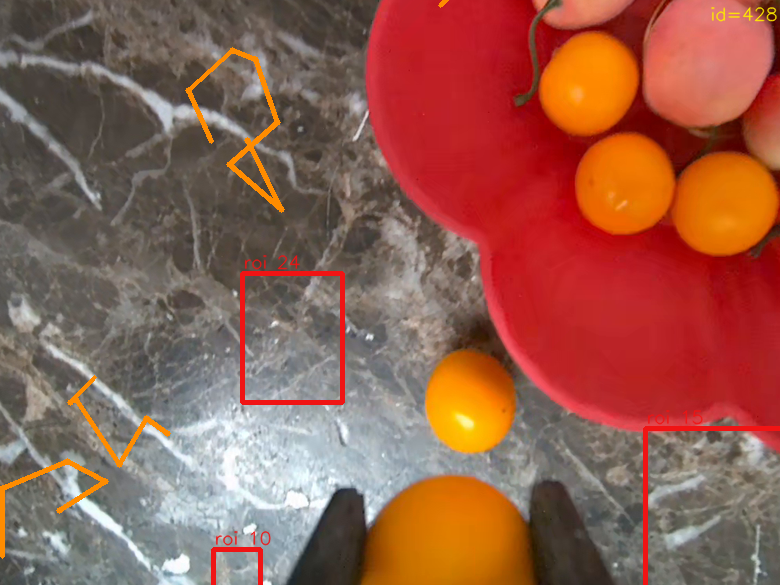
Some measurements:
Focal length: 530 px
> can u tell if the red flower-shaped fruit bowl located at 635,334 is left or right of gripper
right
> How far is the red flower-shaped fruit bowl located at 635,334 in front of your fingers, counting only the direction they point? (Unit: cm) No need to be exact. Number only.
8
